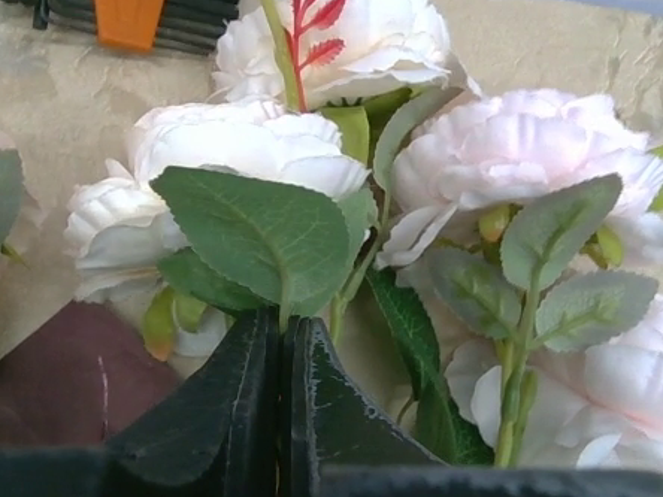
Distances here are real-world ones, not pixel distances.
> What's the length of the vector from the spot at pixel (624,73) to the spot at pixel (457,361)?
15.8 centimetres
> How far is the spot at pixel (97,394) from me, looking through this camera?
16.4 centimetres
> Give me the range from the camera to the spot at pixel (518,163).
15.5 centimetres
> Estimate how far from the lens the spot at pixel (51,208) is.
17.6 centimetres
